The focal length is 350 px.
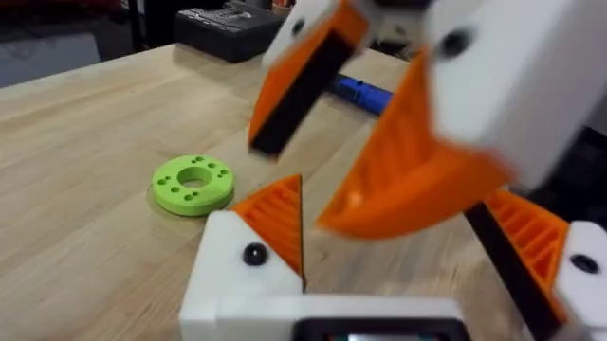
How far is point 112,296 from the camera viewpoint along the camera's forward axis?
0.288 m

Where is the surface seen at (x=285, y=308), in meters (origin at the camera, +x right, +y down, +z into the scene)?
(-0.005, 0.039, 0.101)

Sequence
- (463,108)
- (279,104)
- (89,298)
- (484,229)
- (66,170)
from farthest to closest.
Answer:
(66,170)
(89,298)
(279,104)
(484,229)
(463,108)

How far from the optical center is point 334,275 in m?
0.342

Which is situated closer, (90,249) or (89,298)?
(89,298)

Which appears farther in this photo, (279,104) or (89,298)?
(89,298)

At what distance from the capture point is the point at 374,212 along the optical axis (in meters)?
0.126

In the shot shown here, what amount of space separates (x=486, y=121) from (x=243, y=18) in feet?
2.533

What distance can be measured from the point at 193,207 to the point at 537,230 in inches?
12.42

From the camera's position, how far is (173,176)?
0.386 m

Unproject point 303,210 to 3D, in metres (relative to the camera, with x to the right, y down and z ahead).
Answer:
(0.004, 0.043, 0.407)

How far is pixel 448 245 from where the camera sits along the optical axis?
0.401m

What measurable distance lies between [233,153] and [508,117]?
1.339ft

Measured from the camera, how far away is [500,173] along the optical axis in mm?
102

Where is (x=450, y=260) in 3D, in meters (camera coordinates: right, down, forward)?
(0.166, 0.096, 0.383)

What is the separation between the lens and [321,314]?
96 mm

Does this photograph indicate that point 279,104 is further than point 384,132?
Yes

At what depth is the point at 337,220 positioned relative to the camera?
13.8 centimetres

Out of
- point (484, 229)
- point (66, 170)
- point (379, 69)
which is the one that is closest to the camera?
point (484, 229)

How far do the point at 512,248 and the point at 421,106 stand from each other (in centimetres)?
5.5

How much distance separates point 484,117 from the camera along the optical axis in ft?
0.305

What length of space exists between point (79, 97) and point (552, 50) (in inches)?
23.42

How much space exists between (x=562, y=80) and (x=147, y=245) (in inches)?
13.33
